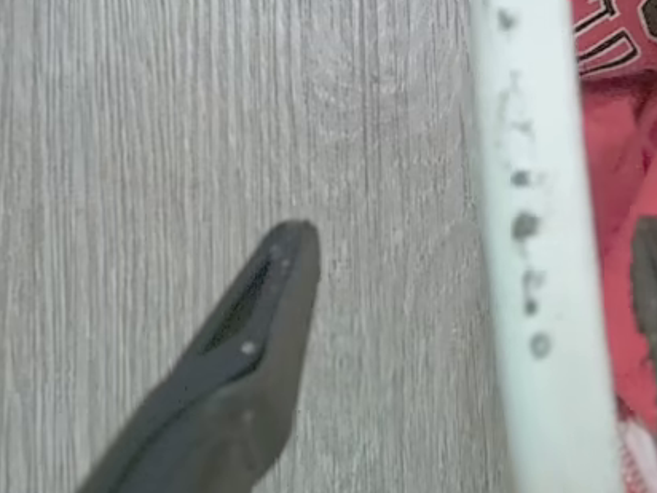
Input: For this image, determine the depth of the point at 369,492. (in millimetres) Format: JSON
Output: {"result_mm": 243}
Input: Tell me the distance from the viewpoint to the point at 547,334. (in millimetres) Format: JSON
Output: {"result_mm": 68}
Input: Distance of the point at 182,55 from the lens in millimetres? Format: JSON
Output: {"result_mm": 249}
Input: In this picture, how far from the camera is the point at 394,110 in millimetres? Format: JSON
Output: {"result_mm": 241}
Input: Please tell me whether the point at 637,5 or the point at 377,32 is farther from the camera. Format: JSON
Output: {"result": "point at 377,32"}
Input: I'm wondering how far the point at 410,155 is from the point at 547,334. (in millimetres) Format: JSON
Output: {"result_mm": 176}
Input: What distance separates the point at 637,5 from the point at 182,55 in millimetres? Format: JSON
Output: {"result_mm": 139}
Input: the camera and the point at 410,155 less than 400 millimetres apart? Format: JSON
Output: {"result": true}
